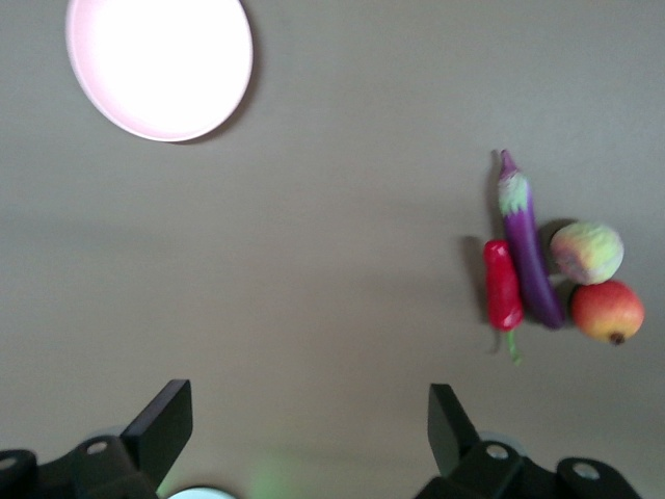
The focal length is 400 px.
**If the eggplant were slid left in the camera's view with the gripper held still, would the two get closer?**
Yes

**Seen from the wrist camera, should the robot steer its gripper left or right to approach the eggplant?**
Right

